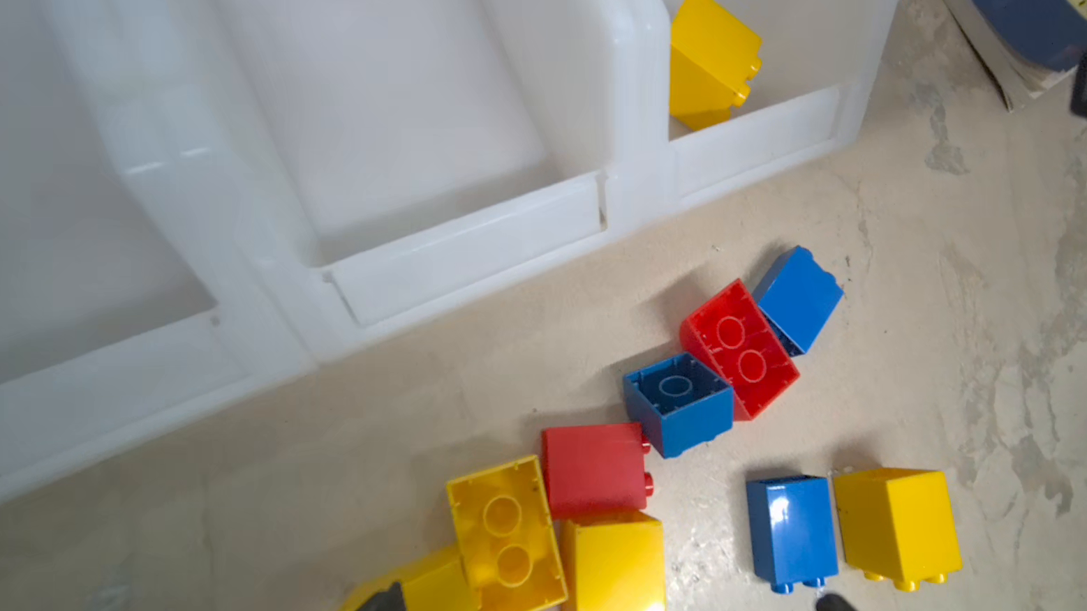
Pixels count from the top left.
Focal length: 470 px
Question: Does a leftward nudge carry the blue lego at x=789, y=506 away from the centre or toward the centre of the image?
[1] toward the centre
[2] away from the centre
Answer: 1

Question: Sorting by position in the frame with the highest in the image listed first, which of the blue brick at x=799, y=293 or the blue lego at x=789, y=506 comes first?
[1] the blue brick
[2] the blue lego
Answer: 1

